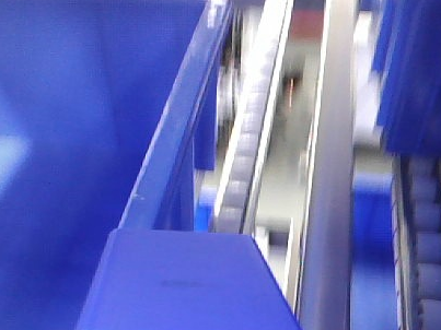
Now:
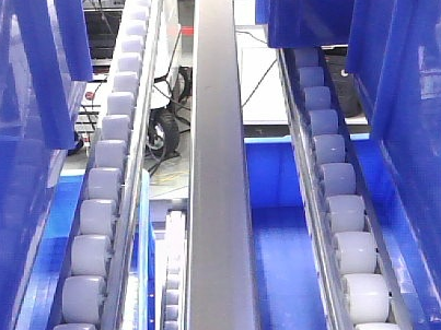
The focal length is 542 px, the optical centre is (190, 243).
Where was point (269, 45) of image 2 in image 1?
[387, 148]
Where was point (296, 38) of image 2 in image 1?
[415, 149]
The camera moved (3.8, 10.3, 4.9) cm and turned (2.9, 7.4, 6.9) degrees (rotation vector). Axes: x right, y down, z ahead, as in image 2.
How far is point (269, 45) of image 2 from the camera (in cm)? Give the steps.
In image 1: (387, 148)
Lens distortion: small
Corrected for the turn = (387, 148) rotated by (-2.9, -7.4, -6.9) degrees = (299, 161)
Shift in y = 161 - 45 = 116 px
Pixels from centre = 161 - 243 = -82 px
Depth = (focal length * move down - pixels from centre * move ahead) / shift = (542 * 10.3 - (-82) * 4.9) / 116 = (5582.6 - (-401.8)) / 116 = 5984.4 / 116 = 51.6 cm
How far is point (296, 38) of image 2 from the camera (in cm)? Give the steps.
In image 1: (415, 149)
Lens distortion: small
Corrected for the turn = (415, 149) rotated by (-2.9, -7.4, -6.9) degrees = (325, 159)
Shift in y = 159 - 38 = 121 px
Pixels from centre = 159 - 243 = -84 px
Depth = (focal length * move down - pixels from centre * move ahead) / shift = (542 * 10.3 - (-84) * 4.9) / 121 = (5582.6 - (-411.6)) / 121 = 5994.2 / 121 = 49.5 cm
